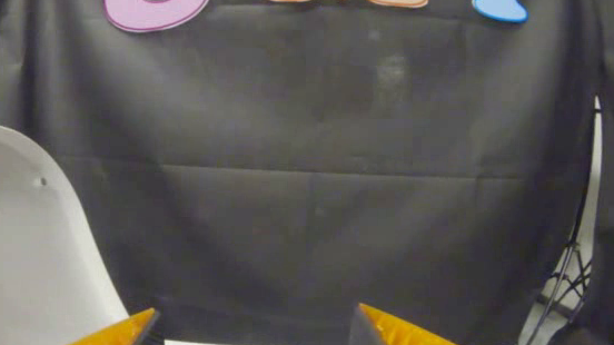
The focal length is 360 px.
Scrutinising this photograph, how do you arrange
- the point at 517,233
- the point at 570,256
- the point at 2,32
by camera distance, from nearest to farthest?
the point at 2,32 → the point at 517,233 → the point at 570,256

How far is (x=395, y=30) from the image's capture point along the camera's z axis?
707mm

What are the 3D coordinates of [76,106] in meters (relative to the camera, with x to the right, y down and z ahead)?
(-0.518, -0.177, 0.697)

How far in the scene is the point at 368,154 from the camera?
0.74m

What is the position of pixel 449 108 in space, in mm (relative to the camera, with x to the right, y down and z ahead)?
(308, -155, 728)

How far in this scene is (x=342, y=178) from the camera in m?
0.74

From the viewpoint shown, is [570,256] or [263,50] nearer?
[263,50]

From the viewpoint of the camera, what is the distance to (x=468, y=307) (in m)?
0.80

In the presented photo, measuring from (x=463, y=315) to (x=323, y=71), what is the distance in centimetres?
74.9

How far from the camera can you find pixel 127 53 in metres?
0.70

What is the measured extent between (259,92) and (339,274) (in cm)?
47.0

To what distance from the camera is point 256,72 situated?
715 mm

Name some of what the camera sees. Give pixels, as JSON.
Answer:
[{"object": "toilet lid", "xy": [7, 242]}]

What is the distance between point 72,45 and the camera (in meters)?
0.68

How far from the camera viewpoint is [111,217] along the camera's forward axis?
28.92 inches

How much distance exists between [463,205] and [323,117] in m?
0.37

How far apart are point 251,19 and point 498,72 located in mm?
556

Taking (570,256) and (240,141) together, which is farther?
(570,256)
